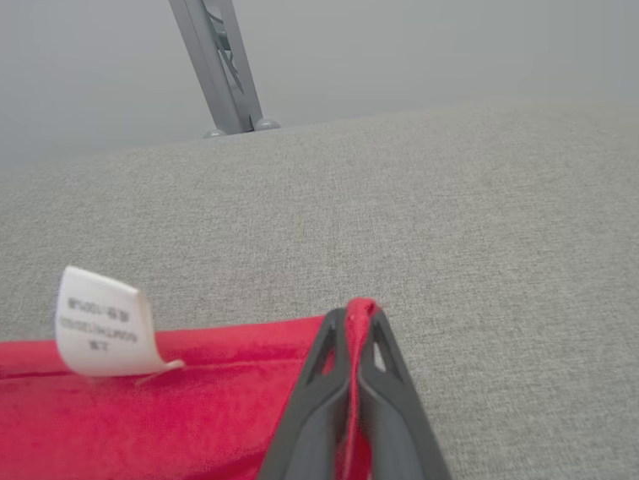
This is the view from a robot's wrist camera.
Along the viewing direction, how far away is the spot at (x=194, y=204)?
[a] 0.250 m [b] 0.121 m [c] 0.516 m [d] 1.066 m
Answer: [a]
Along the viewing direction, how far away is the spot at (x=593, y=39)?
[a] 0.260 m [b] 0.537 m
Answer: [b]
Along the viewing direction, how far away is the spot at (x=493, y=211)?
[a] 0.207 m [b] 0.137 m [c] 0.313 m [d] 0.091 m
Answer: [a]
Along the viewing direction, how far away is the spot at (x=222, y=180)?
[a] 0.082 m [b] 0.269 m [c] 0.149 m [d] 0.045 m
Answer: [b]
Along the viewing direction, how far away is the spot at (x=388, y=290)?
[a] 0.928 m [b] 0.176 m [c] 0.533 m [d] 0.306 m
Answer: [b]
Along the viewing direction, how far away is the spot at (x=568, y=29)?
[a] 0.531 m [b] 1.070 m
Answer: [a]
